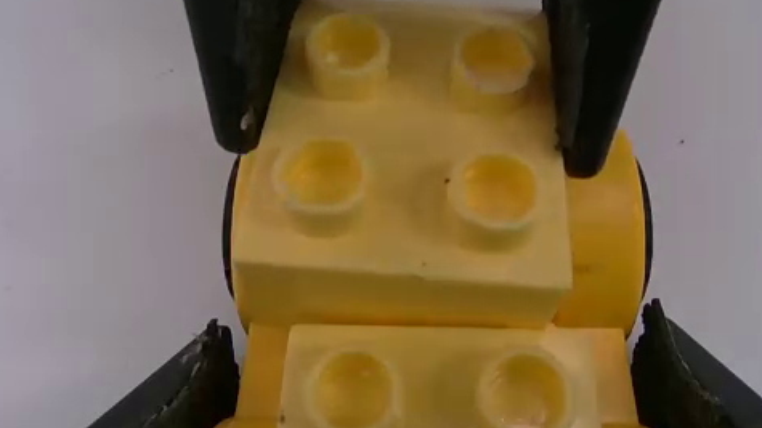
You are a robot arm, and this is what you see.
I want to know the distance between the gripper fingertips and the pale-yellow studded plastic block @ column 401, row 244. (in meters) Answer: The pale-yellow studded plastic block @ column 401, row 244 is 0.038 m away.
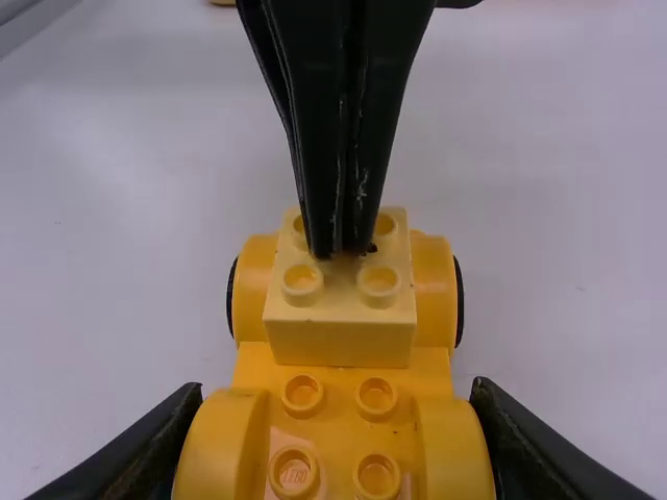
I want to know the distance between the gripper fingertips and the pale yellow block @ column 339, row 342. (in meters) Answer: The pale yellow block @ column 339, row 342 is 0.017 m away.
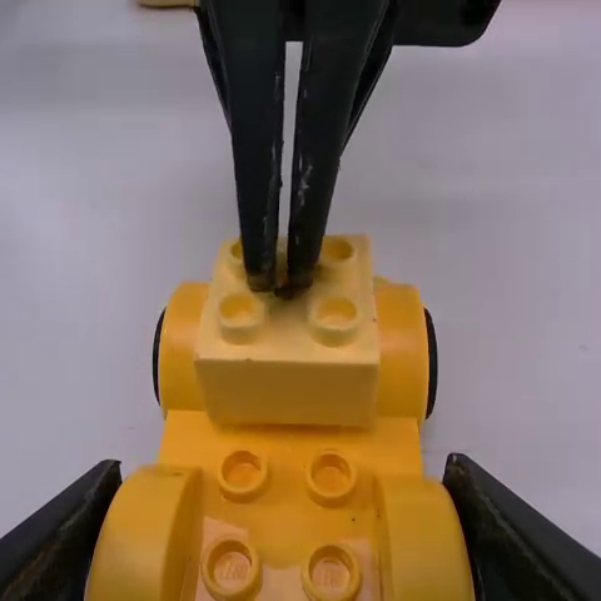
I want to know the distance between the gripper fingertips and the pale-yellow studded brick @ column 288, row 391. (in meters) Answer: The pale-yellow studded brick @ column 288, row 391 is 0.022 m away.
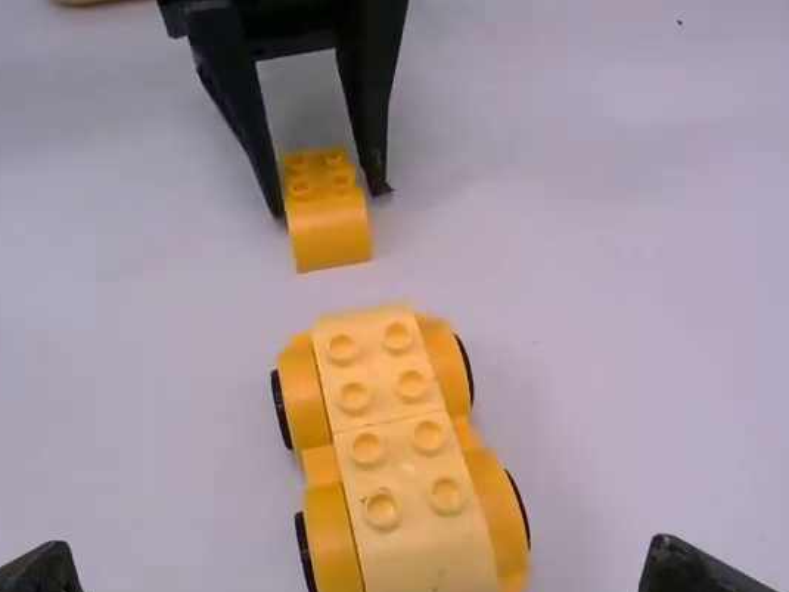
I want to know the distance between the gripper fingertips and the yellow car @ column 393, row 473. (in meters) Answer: The yellow car @ column 393, row 473 is 0.052 m away.
